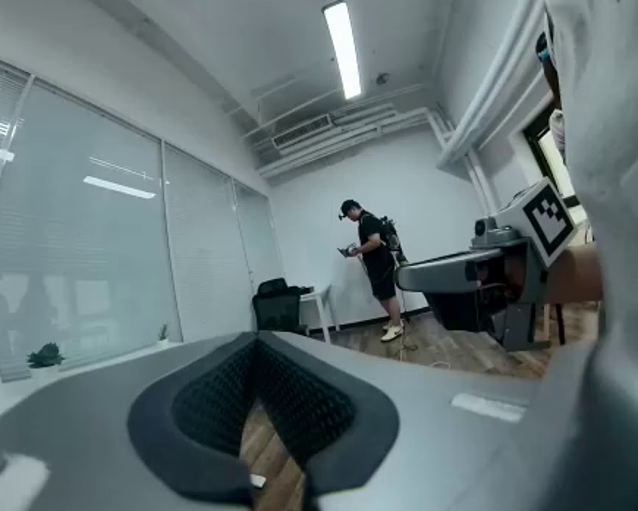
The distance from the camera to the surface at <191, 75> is 177 cm.
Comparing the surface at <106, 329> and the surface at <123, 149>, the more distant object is the surface at <123, 149>.
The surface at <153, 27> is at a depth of 102 cm.
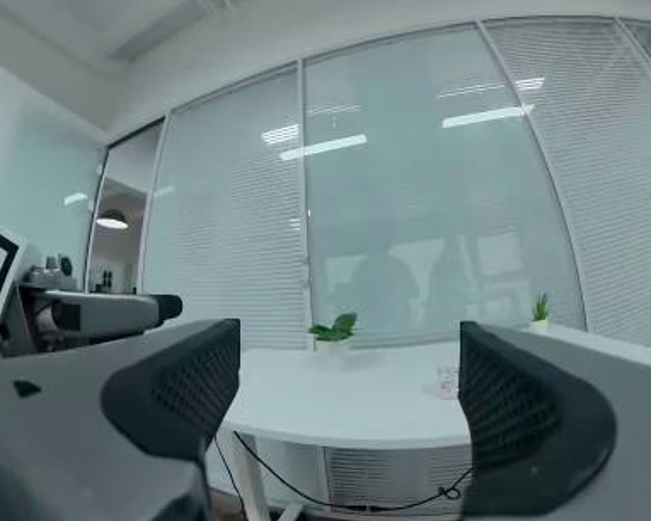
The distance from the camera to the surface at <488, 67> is 87 cm.
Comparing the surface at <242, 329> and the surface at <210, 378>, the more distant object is the surface at <242, 329>.
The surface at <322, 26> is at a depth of 118 cm.
